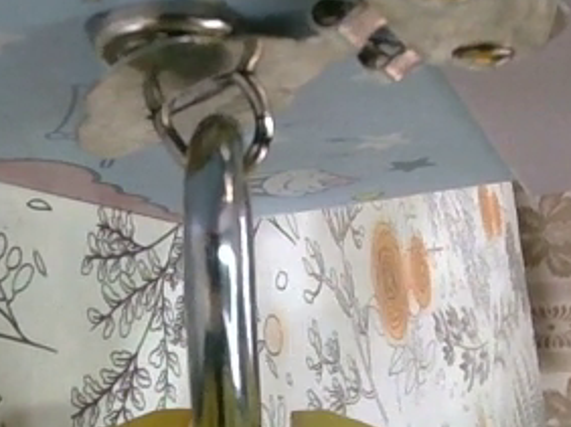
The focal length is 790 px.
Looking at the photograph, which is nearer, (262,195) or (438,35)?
(438,35)

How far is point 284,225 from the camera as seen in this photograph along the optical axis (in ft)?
0.62

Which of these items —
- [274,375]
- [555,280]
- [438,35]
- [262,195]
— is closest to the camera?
[438,35]

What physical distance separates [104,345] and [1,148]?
4.0cm

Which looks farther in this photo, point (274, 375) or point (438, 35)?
point (274, 375)

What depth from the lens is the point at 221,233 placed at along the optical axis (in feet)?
0.24

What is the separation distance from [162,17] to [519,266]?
533 millimetres

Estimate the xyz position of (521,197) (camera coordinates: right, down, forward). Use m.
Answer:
(0.187, -0.014, 0.645)

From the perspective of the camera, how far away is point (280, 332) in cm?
17.7

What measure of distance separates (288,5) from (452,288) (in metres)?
0.30

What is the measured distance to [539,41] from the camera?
7.1 cm

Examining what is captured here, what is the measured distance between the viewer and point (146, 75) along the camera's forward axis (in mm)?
73

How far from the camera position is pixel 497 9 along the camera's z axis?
65mm

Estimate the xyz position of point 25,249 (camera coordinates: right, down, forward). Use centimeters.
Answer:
(-3.5, 0.5, 10.4)

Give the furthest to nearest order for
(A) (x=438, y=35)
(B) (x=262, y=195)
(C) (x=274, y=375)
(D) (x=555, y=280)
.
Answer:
(D) (x=555, y=280), (C) (x=274, y=375), (B) (x=262, y=195), (A) (x=438, y=35)

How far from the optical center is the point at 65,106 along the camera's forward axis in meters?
0.08

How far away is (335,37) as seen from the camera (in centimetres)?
7.1

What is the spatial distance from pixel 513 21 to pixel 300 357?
0.13 metres

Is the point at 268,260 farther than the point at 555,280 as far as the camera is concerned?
No

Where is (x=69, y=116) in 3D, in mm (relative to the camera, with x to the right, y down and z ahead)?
(-24, -11, 84)

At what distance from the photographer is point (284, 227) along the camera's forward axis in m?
0.19

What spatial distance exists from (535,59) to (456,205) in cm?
31.6
